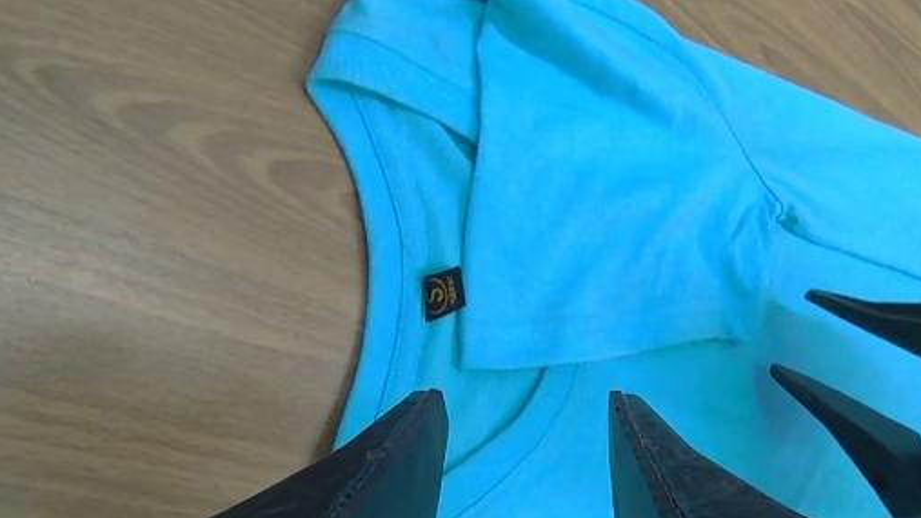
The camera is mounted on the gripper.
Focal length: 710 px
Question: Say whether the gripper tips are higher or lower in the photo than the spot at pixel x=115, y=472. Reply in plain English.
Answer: The gripper tips are higher in the photo.

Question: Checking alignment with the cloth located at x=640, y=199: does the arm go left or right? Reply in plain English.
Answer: Compared with the jaws, the cloth located at x=640, y=199 is off to the right.

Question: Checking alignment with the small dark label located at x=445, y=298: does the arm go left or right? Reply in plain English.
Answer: Compared with the jaws, the small dark label located at x=445, y=298 is off to the left.

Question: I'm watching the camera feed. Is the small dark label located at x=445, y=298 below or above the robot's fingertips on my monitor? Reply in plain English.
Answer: The small dark label located at x=445, y=298 appears above the robot's fingertips in the image.

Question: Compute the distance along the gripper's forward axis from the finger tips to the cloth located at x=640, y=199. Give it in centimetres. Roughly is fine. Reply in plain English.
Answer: The cloth located at x=640, y=199 lies ahead of the gripper tips, along the gripper axis, by 16 centimetres.

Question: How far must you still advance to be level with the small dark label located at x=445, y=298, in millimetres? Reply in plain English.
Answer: In the pointing direction, the distance still to close between the jaws and the small dark label located at x=445, y=298 is 93 millimetres.

